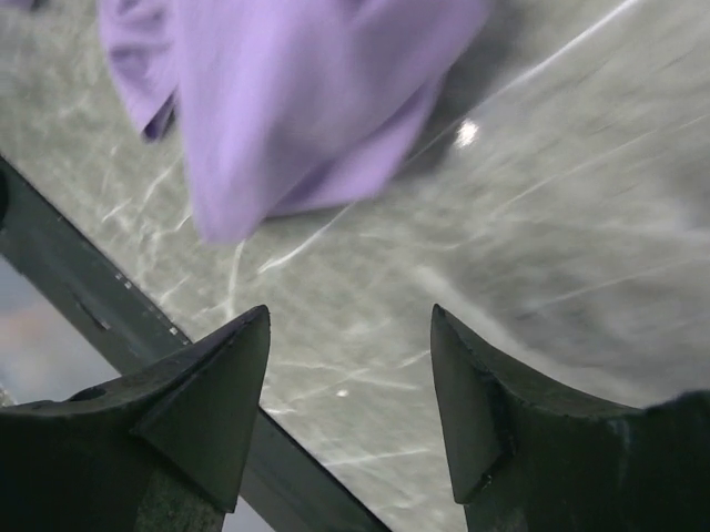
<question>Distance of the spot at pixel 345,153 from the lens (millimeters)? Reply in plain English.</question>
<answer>From the viewpoint of this photo, the spot at pixel 345,153 is 146 millimeters away.</answer>
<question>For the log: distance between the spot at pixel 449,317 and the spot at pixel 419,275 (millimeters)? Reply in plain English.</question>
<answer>The estimated distance from the spot at pixel 419,275 to the spot at pixel 449,317 is 57 millimeters.</answer>
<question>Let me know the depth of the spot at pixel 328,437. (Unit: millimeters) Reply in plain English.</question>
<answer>The distance between the lens and the spot at pixel 328,437 is 274 millimeters.</answer>
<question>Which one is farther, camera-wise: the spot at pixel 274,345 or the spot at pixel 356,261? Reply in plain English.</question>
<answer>Of the spot at pixel 274,345 and the spot at pixel 356,261, the camera is farther from the spot at pixel 274,345.</answer>
